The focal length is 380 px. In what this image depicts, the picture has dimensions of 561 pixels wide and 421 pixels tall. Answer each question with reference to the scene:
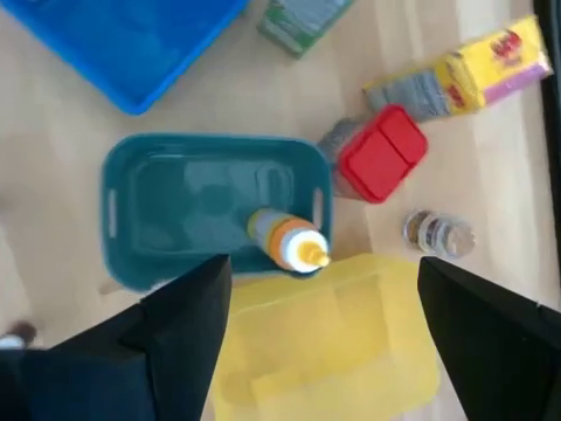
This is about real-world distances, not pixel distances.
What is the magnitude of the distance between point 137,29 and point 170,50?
2.7 cm

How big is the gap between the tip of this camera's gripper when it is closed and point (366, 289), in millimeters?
273

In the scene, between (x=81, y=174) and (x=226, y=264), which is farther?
(x=81, y=174)

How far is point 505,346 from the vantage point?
2.71 inches

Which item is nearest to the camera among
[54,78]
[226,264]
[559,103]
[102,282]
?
[226,264]

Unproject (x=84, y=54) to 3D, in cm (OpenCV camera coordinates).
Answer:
(-14.1, -11.3, 27.8)

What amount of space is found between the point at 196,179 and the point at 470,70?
21.0 cm

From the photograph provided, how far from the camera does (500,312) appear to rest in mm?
70

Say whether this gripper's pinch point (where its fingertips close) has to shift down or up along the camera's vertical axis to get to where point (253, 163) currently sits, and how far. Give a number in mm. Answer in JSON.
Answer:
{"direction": "up", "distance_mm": 58}

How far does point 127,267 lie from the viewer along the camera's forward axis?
0.264 meters

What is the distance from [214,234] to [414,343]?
0.236 m

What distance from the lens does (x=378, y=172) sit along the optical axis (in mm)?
265

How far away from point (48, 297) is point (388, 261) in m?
0.281

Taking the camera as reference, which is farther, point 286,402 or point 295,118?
point 286,402

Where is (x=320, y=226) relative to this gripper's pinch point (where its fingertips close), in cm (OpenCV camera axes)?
(1.7, -0.6, 18.5)

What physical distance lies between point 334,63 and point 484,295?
0.973 ft

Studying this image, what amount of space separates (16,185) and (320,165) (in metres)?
0.218

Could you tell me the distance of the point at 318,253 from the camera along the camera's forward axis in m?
0.232

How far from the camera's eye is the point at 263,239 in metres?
0.275

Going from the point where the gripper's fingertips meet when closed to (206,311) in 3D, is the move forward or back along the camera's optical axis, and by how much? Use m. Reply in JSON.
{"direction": "back", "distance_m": 0.025}

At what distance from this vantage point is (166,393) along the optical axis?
6.6 cm

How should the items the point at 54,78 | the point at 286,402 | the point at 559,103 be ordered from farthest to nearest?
the point at 559,103 → the point at 286,402 → the point at 54,78

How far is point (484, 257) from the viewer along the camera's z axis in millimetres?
406

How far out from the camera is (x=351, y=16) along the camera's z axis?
1.095ft

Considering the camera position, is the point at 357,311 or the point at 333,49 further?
the point at 357,311

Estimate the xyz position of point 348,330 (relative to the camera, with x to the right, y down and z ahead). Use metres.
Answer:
(0.066, 0.116, 0.366)

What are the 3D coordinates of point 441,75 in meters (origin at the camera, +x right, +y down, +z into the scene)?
(0.106, -0.089, 0.246)
